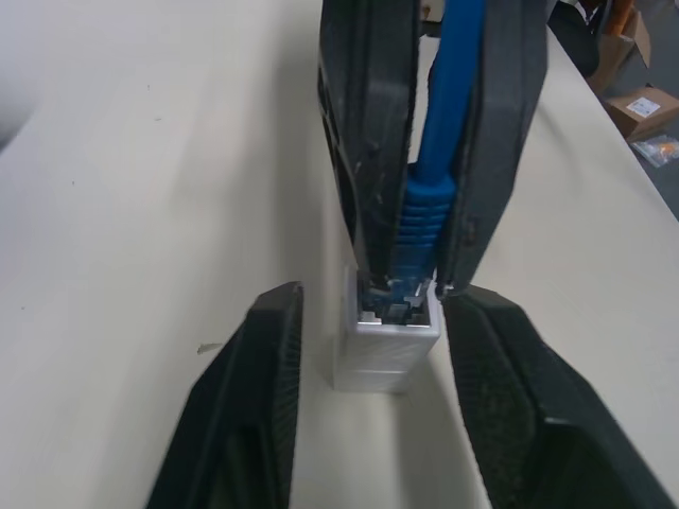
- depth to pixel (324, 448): 10.1 cm
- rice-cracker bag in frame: 0
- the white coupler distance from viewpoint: 8.9 cm
